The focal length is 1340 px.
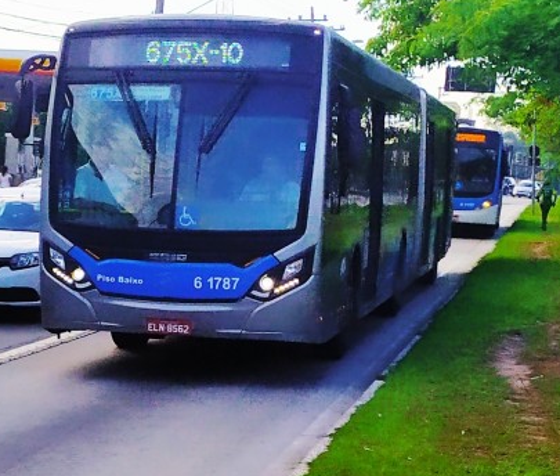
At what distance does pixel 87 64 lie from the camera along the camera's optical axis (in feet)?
42.1

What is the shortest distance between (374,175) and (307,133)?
3.51 m

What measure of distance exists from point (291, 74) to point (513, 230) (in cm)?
3589

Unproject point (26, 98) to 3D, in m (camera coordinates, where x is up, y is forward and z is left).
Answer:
(1.38, 13.21, 2.51)

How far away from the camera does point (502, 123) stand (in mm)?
50720

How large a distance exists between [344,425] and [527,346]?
5.79 m

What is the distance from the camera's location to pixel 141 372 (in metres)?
13.4

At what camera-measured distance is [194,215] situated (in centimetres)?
1242

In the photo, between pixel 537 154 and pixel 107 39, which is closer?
pixel 107 39

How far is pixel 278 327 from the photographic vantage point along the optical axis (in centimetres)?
1244

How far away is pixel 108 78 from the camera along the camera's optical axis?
12.7m

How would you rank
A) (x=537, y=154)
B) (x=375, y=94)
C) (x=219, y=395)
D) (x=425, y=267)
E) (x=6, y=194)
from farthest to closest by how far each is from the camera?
1. (x=537, y=154)
2. (x=425, y=267)
3. (x=6, y=194)
4. (x=375, y=94)
5. (x=219, y=395)

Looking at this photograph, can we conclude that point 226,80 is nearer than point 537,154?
Yes

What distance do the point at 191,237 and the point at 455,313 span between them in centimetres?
749

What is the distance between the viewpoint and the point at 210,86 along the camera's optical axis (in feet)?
41.2

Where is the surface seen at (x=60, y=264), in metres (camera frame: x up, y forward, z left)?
(-0.26, 12.79, 2.10)

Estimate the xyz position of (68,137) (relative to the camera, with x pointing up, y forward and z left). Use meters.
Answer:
(0.96, 12.74, 2.02)

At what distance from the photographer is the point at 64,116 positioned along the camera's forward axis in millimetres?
12809

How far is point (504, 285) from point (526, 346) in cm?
803

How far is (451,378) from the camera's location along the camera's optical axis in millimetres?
12856

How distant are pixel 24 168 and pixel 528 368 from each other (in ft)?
165

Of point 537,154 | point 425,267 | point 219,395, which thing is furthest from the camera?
point 537,154

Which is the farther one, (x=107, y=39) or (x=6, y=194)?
(x=6, y=194)
